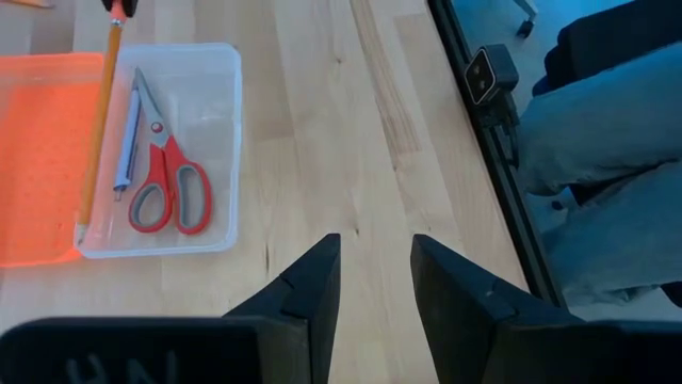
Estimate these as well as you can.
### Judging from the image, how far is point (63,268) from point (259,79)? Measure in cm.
about 26.7cm

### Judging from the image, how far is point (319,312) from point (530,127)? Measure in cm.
about 37.2cm

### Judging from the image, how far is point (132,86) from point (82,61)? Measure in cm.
about 5.7cm

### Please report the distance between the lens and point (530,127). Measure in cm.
about 36.5cm

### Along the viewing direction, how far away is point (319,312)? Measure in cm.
about 6.8cm

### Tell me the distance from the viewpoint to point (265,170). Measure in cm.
about 35.1cm

